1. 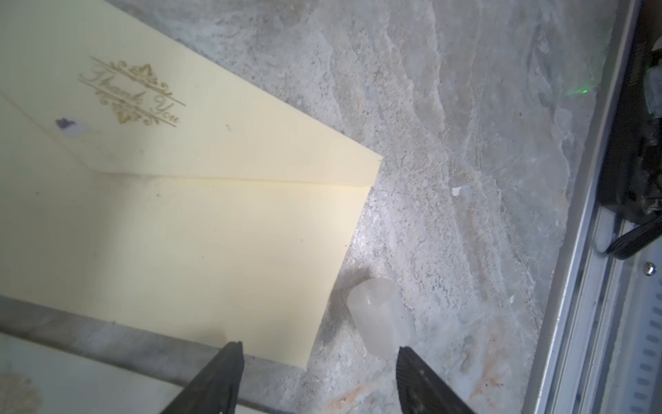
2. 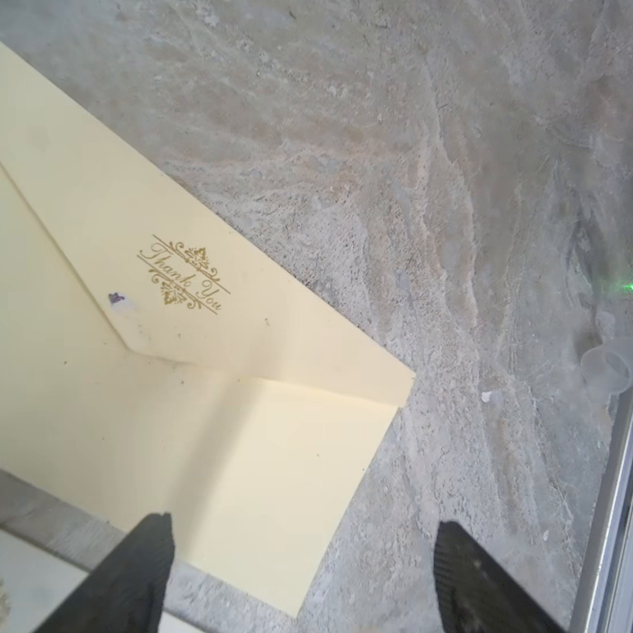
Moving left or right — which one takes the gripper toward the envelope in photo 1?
left

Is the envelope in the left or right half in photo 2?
left

